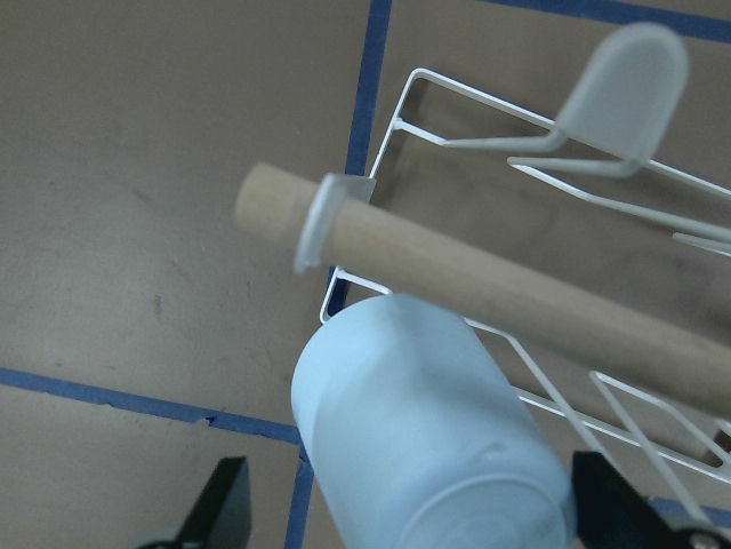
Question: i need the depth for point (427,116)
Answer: 10.2 inches.

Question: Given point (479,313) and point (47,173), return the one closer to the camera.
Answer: Point (479,313).

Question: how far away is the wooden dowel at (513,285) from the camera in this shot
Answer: 3.8 inches.

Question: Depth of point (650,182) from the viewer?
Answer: 10.2 inches.

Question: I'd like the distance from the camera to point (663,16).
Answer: 9.7 inches.

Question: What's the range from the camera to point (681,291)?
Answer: 10.5 inches.

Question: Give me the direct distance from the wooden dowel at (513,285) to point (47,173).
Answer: 10.7 inches.

